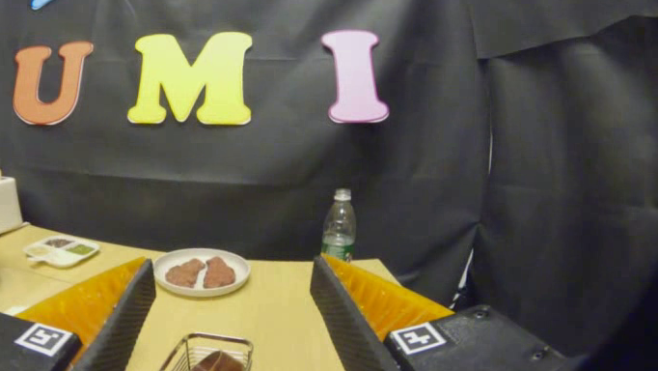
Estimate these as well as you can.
Prompt: Compare the depth of pixel (341, 101) and pixel (27, 290). Which is farther?
Response: Pixel (341, 101)

Prompt: Can you tell how far pixel (393, 100) is from the camera in centimetres? A rough figure will do.
Response: 84 cm

Prompt: Is pixel (382, 319) more remote from the camera than pixel (259, 277)? Yes or no?
Response: No

Prompt: what depth is pixel (0, 134) at
In centimetres, please. A rough figure will do.
Response: 53 cm

